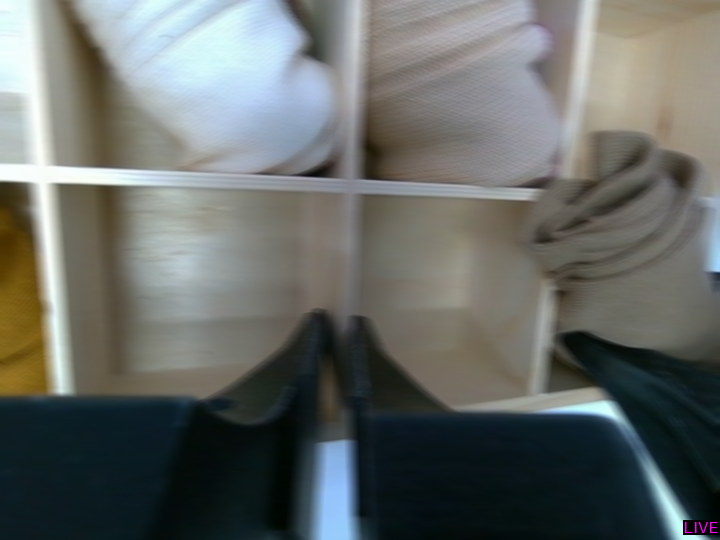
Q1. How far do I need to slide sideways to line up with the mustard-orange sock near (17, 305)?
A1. left by 95 millimetres

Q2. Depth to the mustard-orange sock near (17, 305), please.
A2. 130 millimetres

